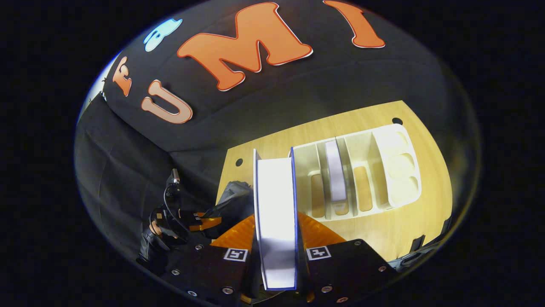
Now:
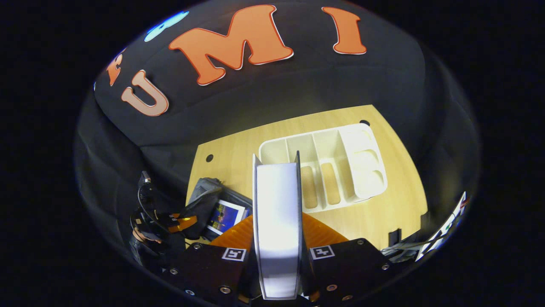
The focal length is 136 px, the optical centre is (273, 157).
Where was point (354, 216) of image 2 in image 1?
[383, 223]
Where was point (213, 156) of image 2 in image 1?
[242, 160]
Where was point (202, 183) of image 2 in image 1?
[231, 186]
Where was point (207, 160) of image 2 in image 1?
[236, 164]
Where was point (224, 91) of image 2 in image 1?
[248, 95]
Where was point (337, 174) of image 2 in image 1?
[370, 179]
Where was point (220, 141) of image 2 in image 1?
[249, 145]
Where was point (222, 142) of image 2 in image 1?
[251, 146]
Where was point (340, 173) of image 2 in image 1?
[374, 177]
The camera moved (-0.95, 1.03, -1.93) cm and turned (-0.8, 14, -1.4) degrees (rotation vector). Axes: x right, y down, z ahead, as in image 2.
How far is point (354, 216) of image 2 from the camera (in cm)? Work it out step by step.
Same point in image 1: (383, 223)
Lens distortion: too large to triangulate
Depth by eye ≈ 37.6 cm
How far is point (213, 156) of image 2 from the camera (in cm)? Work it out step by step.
Same point in image 1: (242, 160)
Lens distortion: small
With the camera's turn undone = (242, 160) rotated by (0.8, -14, 1.4) degrees = (204, 157)
Disparity in x = 204 - 213 = -9 px, too small to triangulate
Depth by eye ≈ 72.0 cm
